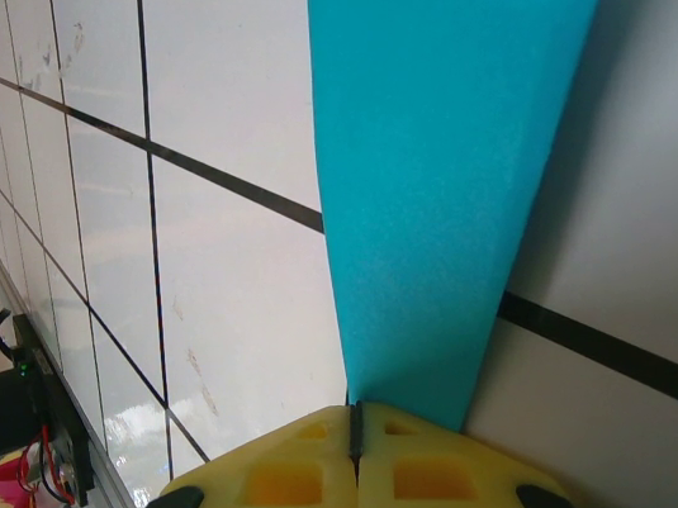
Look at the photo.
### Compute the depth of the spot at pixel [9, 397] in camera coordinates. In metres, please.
The spot at pixel [9, 397] lies at roughly 0.381 m from the camera.

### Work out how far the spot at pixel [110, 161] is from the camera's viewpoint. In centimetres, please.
The spot at pixel [110, 161] sits 19.1 cm from the camera.

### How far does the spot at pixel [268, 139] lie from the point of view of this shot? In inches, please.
The camera sees the spot at pixel [268, 139] at a depth of 4.2 in.

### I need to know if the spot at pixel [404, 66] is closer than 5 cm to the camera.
Nope.

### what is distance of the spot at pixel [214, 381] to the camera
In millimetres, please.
The depth of the spot at pixel [214, 381] is 153 mm.

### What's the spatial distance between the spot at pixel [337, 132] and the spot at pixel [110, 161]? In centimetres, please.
Straight-line distance, the spot at pixel [337, 132] to the spot at pixel [110, 161]: 14.0 cm.

